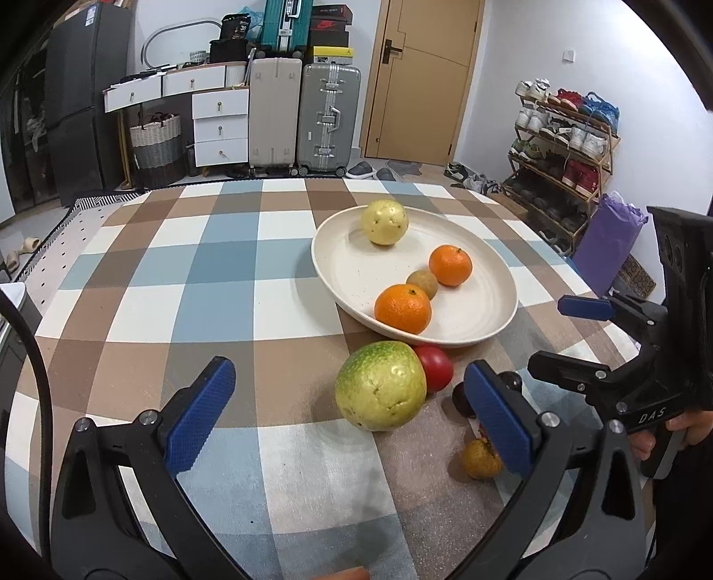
In this photo, of the large green-yellow fruit at x=380, y=391 and the red fruit at x=435, y=367, the one closer to the camera is the large green-yellow fruit.
Of the cream plate at x=484, y=312 and the shoe rack at x=566, y=147, nearest the camera position is the cream plate.
The camera sees the small yellow-brown fruit at x=479, y=458 at a depth of 5.1 inches.
The distance separating the shoe rack at x=566, y=147 and the point at x=310, y=148 is roughly 66.8 inches.
The scene depth at the point at x=534, y=90 is 47.0 inches.
In camera coordinates, the point at x=190, y=72 has a depth of 46.0 inches.
